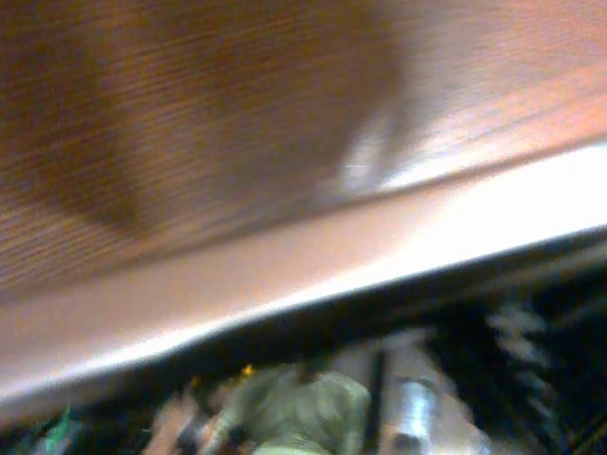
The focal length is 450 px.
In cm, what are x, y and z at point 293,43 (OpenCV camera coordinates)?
(-0.2, -4.9, 11.9)

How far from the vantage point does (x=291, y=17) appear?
115mm

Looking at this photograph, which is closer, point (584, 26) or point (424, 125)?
point (424, 125)

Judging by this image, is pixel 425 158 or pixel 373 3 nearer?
pixel 373 3

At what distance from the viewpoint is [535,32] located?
18.1 cm

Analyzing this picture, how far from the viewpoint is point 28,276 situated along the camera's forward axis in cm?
9.9

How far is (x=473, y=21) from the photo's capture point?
0.156 m

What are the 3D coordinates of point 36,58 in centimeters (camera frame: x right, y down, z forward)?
(-5.2, -3.3, 8.8)

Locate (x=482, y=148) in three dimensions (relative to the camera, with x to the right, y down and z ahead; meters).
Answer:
(0.081, -0.035, 0.197)

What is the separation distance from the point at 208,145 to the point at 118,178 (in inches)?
0.95

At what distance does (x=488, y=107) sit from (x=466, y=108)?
0.051ft

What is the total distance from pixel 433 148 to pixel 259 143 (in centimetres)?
8.1

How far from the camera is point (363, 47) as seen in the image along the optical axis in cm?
13.3

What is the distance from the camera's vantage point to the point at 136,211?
11.1cm

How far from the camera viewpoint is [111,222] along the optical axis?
0.107 m

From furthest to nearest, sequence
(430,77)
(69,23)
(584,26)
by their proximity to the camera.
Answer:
(584,26) → (430,77) → (69,23)

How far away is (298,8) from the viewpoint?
0.378ft

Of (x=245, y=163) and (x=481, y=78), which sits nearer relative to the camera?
(x=245, y=163)

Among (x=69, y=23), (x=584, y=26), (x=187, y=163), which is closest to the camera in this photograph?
(x=69, y=23)

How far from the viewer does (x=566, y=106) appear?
22.5 cm

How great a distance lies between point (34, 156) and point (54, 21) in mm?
28

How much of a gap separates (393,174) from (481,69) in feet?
0.181
